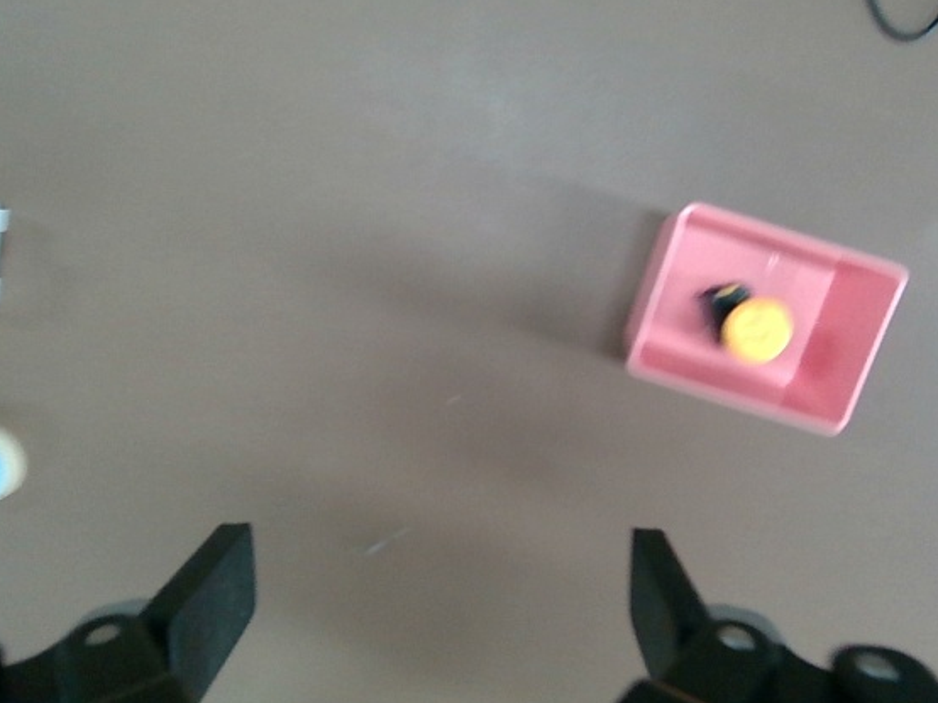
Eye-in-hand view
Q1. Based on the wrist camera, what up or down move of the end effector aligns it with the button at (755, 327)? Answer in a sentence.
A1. The button at (755, 327) is 2.1 cm up.

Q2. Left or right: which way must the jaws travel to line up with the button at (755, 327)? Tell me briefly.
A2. Easy: right.

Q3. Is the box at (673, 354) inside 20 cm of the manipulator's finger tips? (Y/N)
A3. N

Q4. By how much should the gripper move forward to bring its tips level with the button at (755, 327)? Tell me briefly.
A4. Roughly 22.9 cm.

